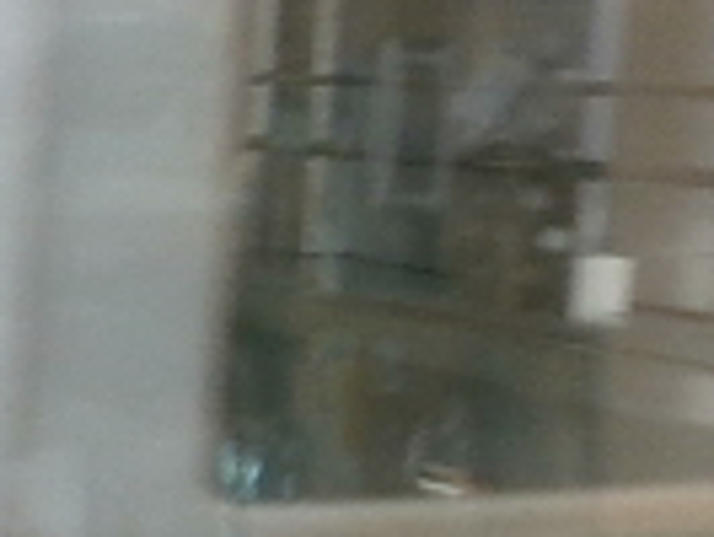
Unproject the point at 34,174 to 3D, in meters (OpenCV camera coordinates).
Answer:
(-0.025, -0.007, 0.127)

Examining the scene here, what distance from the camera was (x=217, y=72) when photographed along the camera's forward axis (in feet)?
0.43

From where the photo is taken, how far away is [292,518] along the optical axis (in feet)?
0.46

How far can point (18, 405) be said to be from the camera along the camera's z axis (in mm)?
129

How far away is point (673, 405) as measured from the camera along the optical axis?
7.73 inches

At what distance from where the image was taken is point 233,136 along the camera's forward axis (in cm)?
13.4

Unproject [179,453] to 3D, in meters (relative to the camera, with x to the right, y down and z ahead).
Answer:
(-0.015, 0.015, 0.135)

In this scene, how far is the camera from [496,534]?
0.15 m

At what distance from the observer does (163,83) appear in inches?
5.12

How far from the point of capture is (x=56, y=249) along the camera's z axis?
12.9 centimetres

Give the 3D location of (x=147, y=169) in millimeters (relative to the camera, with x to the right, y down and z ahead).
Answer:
(-17, -8, 131)

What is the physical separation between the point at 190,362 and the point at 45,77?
2.6 centimetres

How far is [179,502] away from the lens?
0.14m
